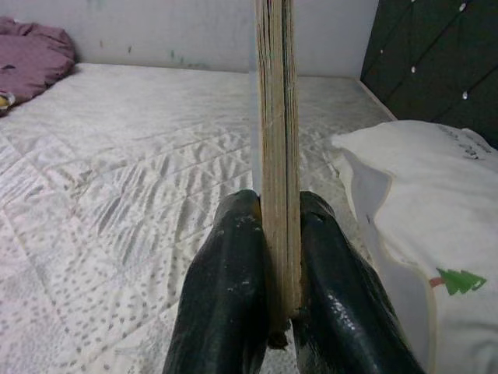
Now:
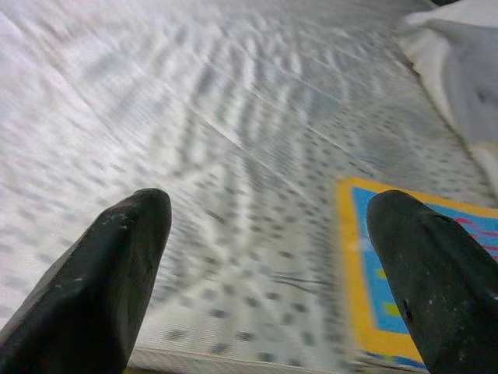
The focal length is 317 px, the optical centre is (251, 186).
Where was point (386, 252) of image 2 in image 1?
on the gripper
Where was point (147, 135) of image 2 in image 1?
[147, 274]
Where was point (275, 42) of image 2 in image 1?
[236, 162]
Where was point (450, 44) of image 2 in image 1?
[352, 171]
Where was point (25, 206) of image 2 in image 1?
[78, 344]
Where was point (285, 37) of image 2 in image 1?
[244, 155]
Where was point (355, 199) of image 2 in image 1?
hidden
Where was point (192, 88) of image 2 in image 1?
[175, 225]
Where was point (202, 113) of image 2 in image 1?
[183, 248]
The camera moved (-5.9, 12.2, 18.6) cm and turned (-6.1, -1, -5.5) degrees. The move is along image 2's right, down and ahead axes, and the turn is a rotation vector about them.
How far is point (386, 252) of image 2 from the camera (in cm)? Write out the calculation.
In image 1: it moves with the camera, so can't triangulate
Depth by eye ≈ 9.2 cm
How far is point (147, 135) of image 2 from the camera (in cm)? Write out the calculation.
In image 1: (147, 274)
Lens distortion: small
Corrected for the turn = (147, 274) rotated by (6.1, 1, 5.5) degrees = (149, 228)
Shift in y = 228 - 135 = 93 px
Pixels from centre = 228 - 186 = 42 px
Depth = (focal length · move down - pixels from centre · move ahead) / shift = (317 · 12.2 - 42 · 18.6) / 93 = (3867.4 - 781.2) / 93 = 3086.2 / 93 = 33.2 cm
